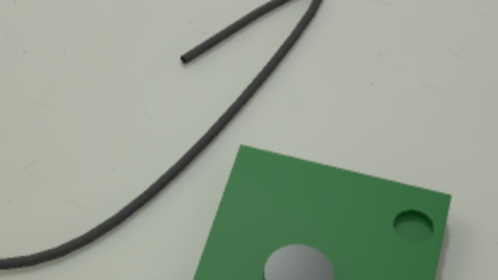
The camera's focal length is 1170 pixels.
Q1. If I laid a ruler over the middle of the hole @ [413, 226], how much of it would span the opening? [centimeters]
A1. approximately 2 cm

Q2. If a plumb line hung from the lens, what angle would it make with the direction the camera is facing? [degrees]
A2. approximately 40°

